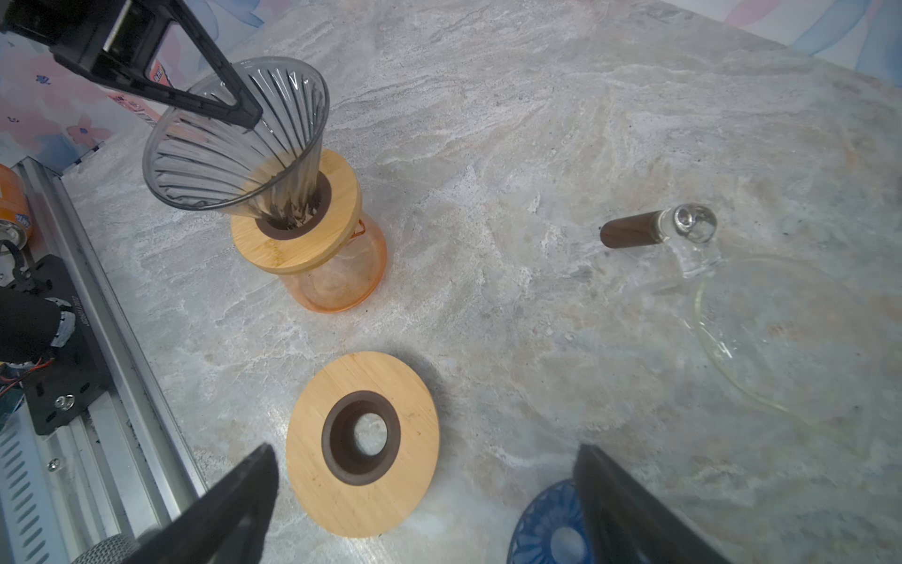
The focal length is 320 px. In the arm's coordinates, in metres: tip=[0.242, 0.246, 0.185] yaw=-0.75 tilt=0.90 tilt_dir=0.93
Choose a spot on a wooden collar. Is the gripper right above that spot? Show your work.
Wooden collar: pixel (297, 234)
Going straight down, the gripper lands at: (451, 444)
Gap right in the image ≈ -0.098 m
Gap up in the image ≈ 0.127 m
Image right, in the arm's axes = (cos(yaw), sin(yaw)) = (cos(-0.75), sin(-0.75)) = (0.732, -0.682)
Image up, in the arm's axes = (-sin(yaw), cos(yaw)) = (0.682, 0.732)
Move = gap right × image right + gap up × image up = -0.098 × (0.732, -0.682) + 0.127 × (0.682, 0.732) = (0.015, 0.160) m
Goal = tip + move = (0.242, 0.246) + (0.015, 0.160) = (0.257, 0.406) m
Distance to move = √(0.015² + 0.160²) = 0.161 m
Lined up (within 0.02 m)? 0.161 ≥ 0.02, so no
